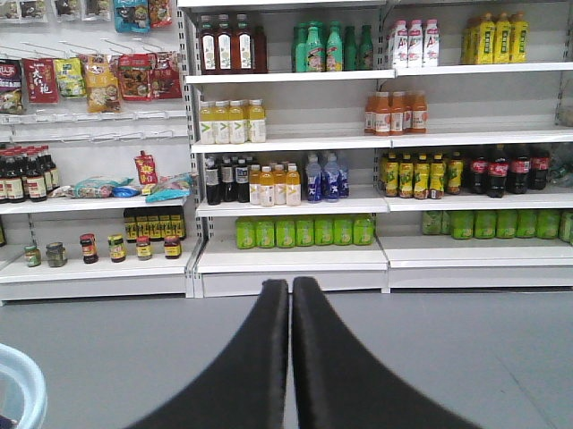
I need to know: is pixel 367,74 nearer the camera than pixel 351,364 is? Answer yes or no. no
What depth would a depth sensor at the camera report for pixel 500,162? 6.6 ft
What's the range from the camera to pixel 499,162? 6.6 ft
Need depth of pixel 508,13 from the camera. 6.7 ft
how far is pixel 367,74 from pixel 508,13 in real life 2.5 ft
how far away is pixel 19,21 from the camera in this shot 6.9 ft
